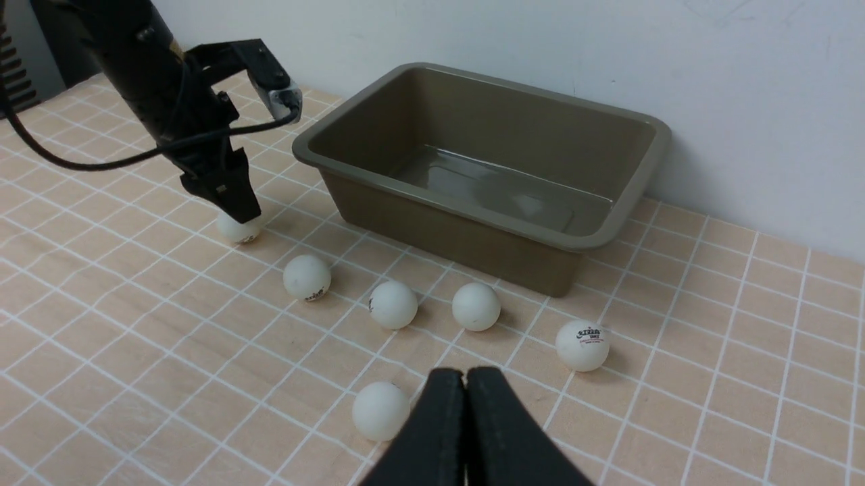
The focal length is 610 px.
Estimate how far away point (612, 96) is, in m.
0.619
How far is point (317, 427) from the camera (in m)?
0.440
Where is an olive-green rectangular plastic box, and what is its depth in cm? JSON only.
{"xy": [490, 169], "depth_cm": 69.2}
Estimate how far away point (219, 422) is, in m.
0.444
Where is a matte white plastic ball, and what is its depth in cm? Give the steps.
Position in the image: (476, 308)
Endpoints: (459, 289), (493, 323)
Apparent size = √((493 - 459)² + (323 - 289)²) = 48 px
Physical size ≈ 3.9 cm
Depth = focal length · physical size / apparent size = 610 · 3.9 / 48 = 49.6 cm
